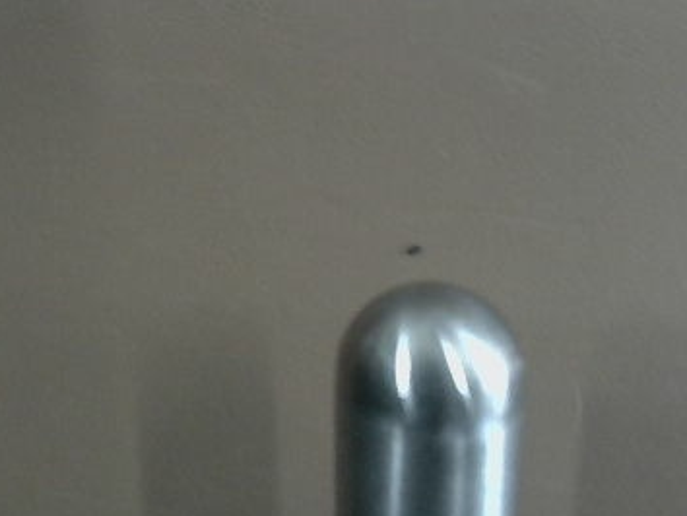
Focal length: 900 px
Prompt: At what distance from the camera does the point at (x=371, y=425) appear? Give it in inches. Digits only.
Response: 6.4

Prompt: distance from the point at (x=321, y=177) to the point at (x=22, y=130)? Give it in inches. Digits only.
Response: 2.4

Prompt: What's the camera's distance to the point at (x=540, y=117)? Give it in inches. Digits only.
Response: 6.7

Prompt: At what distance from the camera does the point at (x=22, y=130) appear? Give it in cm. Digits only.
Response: 18.0

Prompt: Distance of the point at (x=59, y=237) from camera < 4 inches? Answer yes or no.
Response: No

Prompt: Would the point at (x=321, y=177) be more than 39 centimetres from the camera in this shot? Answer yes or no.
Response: No

